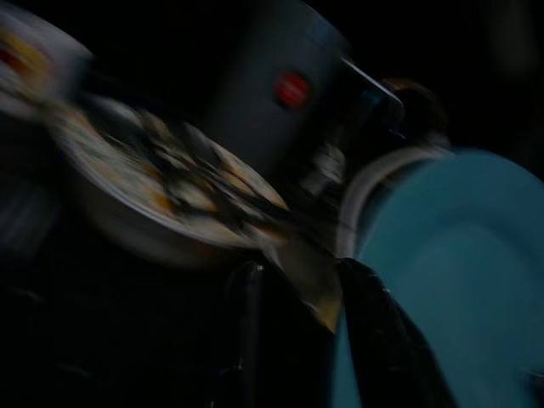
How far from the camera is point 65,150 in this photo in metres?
0.18

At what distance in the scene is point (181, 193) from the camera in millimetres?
218

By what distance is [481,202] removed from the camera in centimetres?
18.3

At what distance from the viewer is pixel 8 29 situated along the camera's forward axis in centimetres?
26.1

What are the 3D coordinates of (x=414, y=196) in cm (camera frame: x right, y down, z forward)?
(6.3, -0.3, 15.4)

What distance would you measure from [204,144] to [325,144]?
0.36 meters

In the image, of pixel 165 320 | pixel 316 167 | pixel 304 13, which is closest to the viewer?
pixel 165 320

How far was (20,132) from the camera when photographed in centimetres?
26.7

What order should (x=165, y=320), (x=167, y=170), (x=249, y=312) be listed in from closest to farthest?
(x=249, y=312)
(x=165, y=320)
(x=167, y=170)

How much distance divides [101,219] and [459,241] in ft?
0.66

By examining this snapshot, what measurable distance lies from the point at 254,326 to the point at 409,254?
0.11 meters

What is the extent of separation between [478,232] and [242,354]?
0.17 meters

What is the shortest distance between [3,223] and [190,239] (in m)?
0.10

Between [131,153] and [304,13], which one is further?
[304,13]

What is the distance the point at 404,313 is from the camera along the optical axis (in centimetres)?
8.0

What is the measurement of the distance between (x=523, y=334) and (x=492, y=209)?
0.246 ft

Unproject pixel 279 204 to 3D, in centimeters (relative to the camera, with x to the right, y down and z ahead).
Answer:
(0.4, 0.1, 29.7)

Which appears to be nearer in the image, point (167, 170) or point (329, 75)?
point (167, 170)

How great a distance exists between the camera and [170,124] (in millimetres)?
299

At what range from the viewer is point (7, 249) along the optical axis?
0.559ft

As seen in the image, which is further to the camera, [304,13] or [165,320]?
[304,13]

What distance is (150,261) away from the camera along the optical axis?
8.50 inches

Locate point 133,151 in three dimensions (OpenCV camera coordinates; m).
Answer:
(-0.093, -0.034, 0.224)
